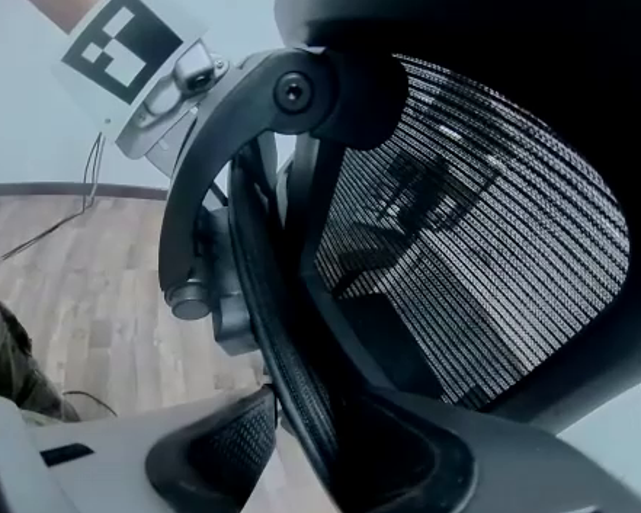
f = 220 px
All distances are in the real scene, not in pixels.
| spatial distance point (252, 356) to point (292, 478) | 53.7cm |
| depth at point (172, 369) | 69.5cm |
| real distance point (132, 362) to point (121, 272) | 49.0cm |
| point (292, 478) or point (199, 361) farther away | Point (199, 361) |
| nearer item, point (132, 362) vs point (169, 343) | Point (132, 362) |
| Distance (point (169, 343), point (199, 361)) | 15.3cm |
